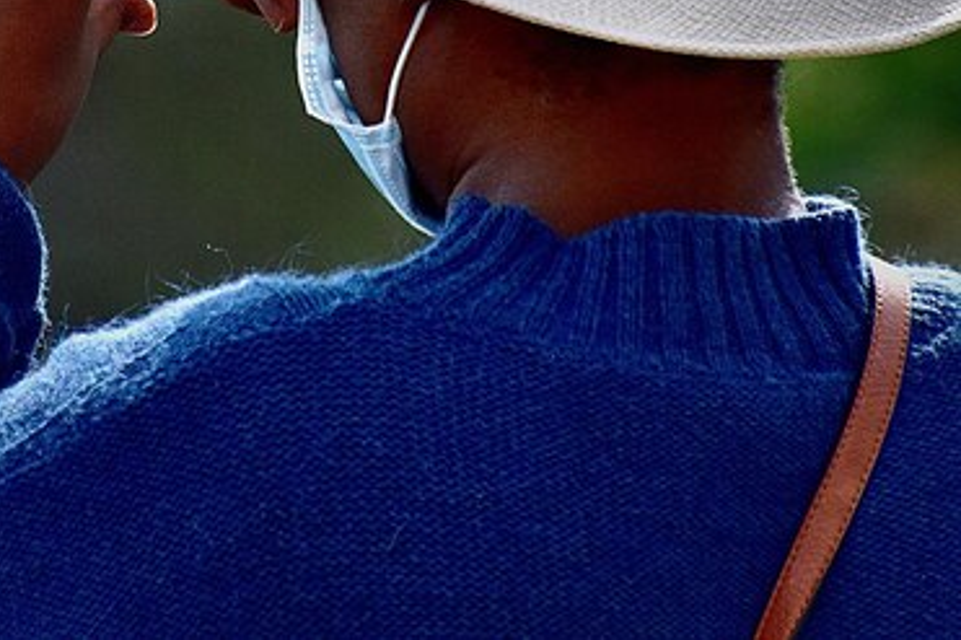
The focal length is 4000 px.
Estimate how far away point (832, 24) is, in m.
1.302
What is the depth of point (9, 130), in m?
1.376
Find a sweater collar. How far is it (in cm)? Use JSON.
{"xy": [664, 286], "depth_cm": 123.8}
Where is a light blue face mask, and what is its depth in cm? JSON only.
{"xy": [340, 104], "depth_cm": 135.0}
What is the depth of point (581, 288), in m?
1.235
